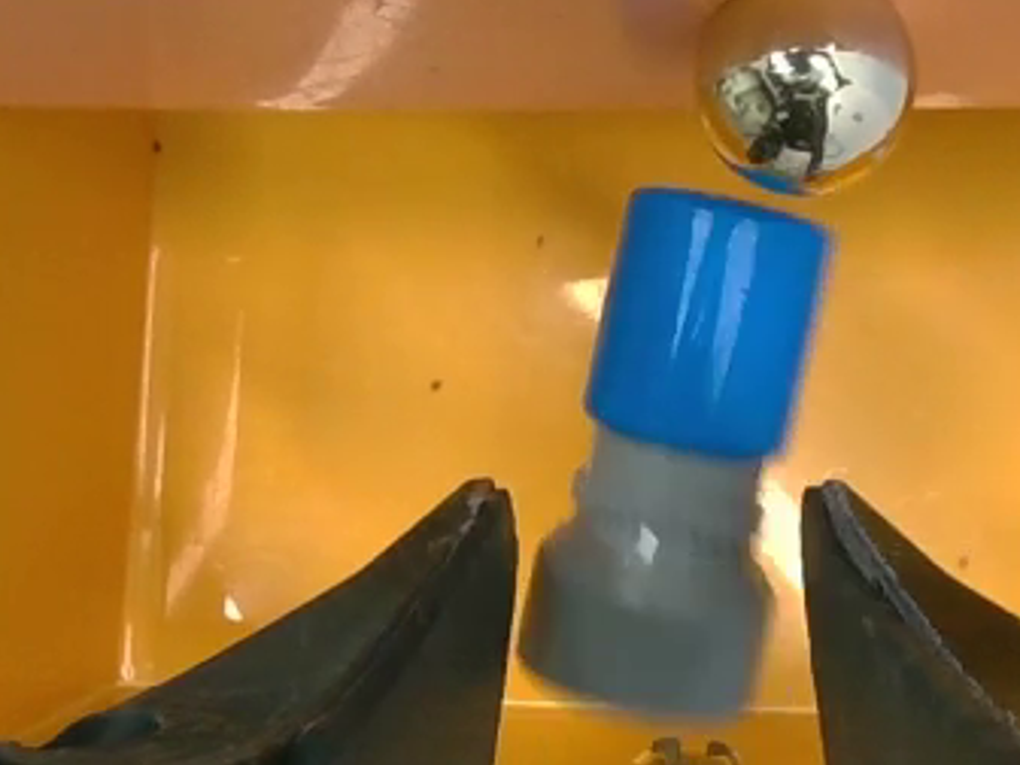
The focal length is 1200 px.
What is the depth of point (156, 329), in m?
0.226
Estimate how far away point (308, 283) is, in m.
0.230
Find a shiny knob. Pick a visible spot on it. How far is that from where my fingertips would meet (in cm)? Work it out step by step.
Where the fingertips would meet: at (653, 508), depth: about 14.9 cm
Shiny knob: at (805, 65), depth: about 12.1 cm
Forward = object depth - fingertip depth = 12.1 - 14.9 = -2.8 cm
Right of the fingertips: about 1.6 cm
Down from the fingertips: about -4.8 cm
Straight-line distance = sqrt(forward^2 + right^2 + down^2) = sqrt((-2.8)^2 + 1.6^2 + (-4.8)^2) = 5.8 cm
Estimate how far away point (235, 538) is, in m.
0.227
